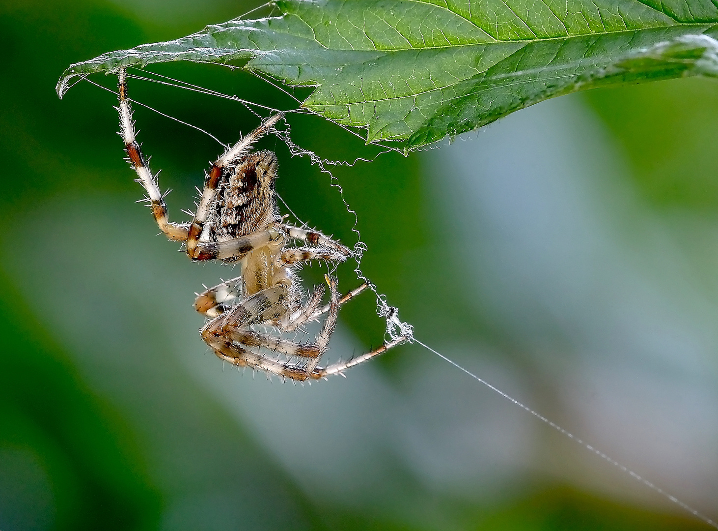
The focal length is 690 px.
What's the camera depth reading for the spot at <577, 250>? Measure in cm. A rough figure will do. 7 cm
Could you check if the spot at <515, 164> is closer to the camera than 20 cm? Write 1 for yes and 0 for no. 1
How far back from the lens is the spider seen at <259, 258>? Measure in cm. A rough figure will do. 5 cm
